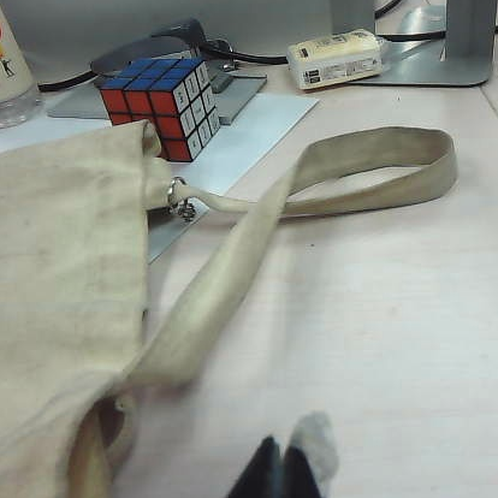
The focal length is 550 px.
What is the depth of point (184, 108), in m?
0.394
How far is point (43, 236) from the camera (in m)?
0.319
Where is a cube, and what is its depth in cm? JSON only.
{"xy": [162, 90], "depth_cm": 37.8}
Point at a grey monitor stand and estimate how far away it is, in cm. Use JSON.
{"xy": [457, 60], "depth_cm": 50.5}
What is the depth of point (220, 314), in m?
0.255
